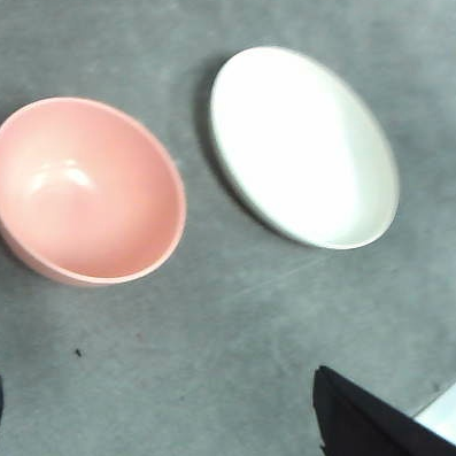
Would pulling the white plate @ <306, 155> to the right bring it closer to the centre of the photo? No
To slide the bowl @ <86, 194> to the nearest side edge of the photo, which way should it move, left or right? Left
